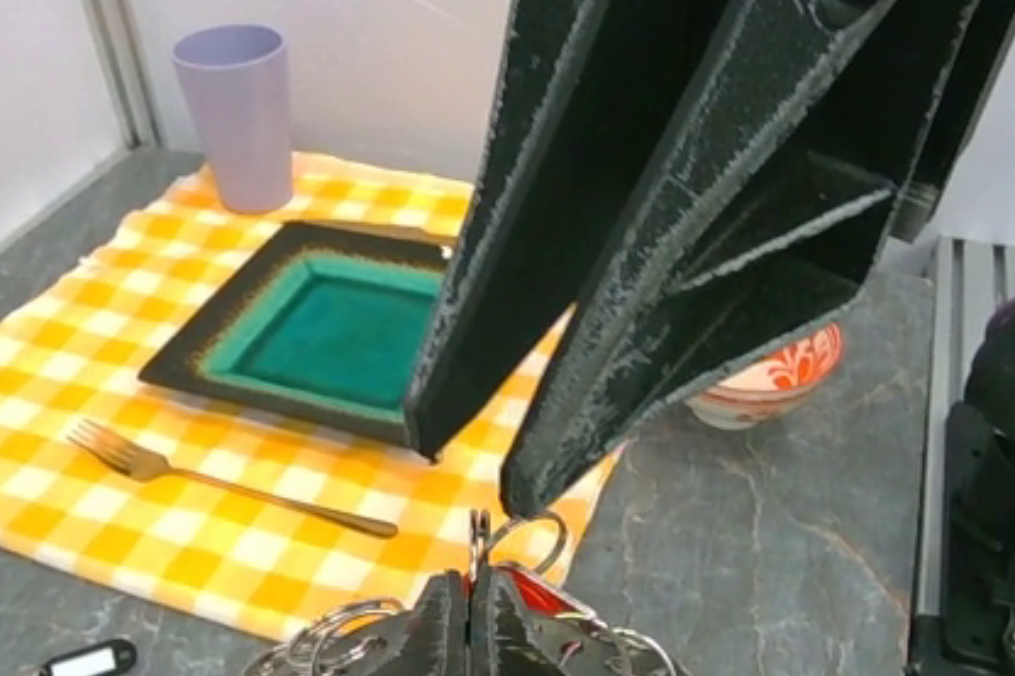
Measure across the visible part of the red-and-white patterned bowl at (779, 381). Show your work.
True span ≈ 9.0 cm
Edge pixels: (707, 423), (843, 346)
Span in the image = √((843 − 707)² + (423 − 346)²) = 156 px
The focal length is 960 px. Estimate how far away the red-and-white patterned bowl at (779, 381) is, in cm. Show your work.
Distance from the camera = focal length × true span ÷ span in the image = 960 × 9.0 ÷ 156 = 55.4 cm
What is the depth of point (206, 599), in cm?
50.5
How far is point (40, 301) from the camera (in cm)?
70.3
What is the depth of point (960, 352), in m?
0.65
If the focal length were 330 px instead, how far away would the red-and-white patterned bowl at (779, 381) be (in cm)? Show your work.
Distance from the camera = focal length × true span ÷ span in the image = 330 × 9.0 ÷ 156 = 19.0 cm
